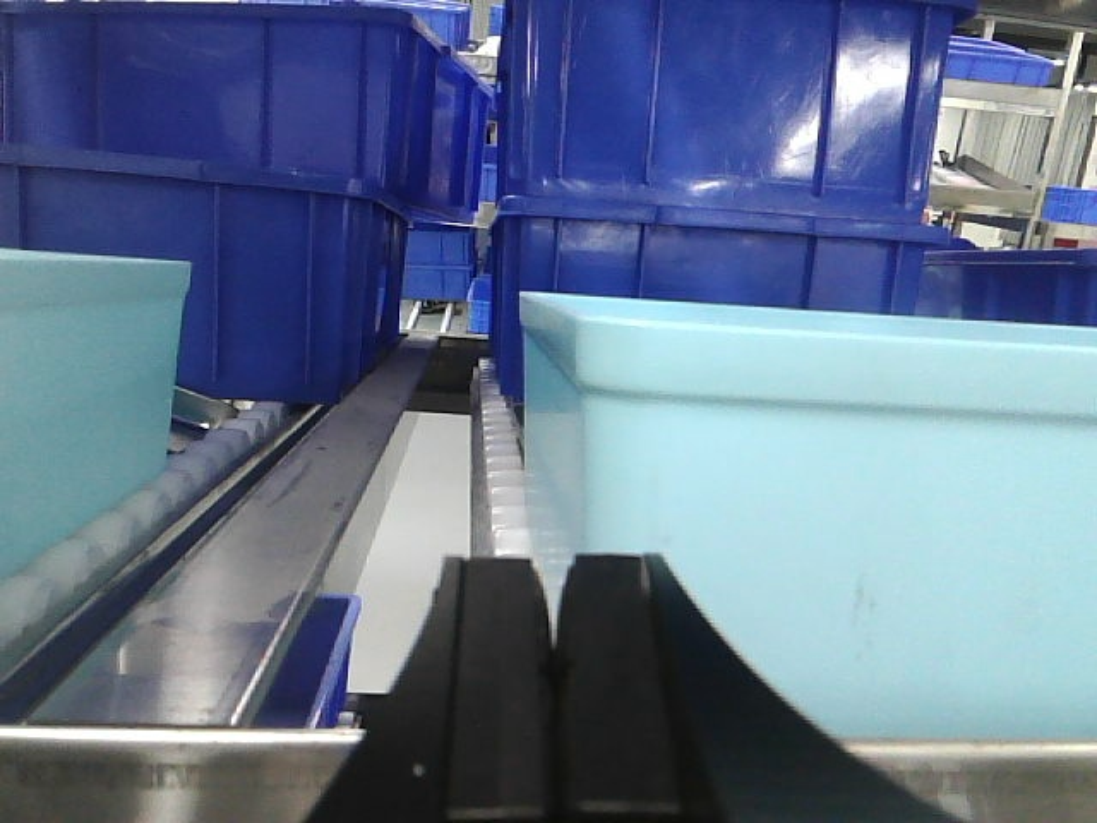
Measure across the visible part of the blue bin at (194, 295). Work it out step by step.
True span ≈ 16.2 cm
Opposite edges: (186, 387), (206, 166)
Apparent span = √((206 - 186)² + (387 - 166)²) = 222 px
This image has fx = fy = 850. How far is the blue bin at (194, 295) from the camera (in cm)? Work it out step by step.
Distance = focal length · true span / apparent span = 850 · 16.2 / 222 = 62.0 cm
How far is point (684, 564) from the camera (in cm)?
17.4
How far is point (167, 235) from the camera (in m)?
0.62
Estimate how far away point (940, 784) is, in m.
0.25
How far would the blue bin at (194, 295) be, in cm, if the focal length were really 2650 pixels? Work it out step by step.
Distance = focal length · true span / apparent span = 2650 · 16.2 / 222 = 193.4 cm
